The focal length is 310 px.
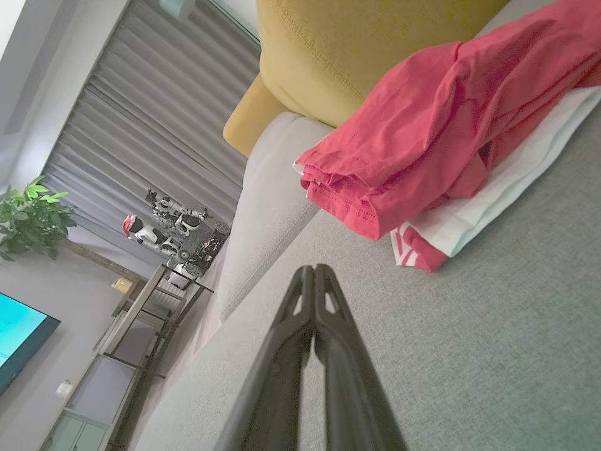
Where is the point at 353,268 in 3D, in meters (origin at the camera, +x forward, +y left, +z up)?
(0.275, -0.048, -0.039)

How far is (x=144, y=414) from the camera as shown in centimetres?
211.8

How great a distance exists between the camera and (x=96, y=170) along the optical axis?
3.77 meters

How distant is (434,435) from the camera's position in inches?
5.74

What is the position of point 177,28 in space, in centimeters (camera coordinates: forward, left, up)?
(332.2, 125.8, 201.4)

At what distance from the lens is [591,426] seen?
10.4 cm

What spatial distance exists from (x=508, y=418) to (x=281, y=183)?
29.81 inches

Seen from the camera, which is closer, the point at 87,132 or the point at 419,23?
the point at 419,23

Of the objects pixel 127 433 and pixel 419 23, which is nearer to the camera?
pixel 419 23

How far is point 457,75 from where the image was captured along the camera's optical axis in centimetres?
17.5

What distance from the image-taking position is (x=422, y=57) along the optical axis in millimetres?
256

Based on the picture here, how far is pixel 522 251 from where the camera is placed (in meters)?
0.16

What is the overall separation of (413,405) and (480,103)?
7.07 inches

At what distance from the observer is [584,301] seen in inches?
5.03

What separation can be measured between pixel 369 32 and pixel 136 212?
409.3cm

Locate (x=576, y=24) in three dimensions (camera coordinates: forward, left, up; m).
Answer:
(0.195, -0.179, 0.131)

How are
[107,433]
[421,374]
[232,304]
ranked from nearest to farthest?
[421,374]
[232,304]
[107,433]

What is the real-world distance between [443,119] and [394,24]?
409 millimetres

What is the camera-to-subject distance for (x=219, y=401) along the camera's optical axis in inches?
13.57

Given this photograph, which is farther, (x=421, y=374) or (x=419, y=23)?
(x=419, y=23)

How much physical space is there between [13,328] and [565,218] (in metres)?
3.35

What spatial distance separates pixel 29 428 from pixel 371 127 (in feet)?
9.59

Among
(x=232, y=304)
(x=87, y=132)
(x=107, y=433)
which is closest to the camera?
(x=232, y=304)
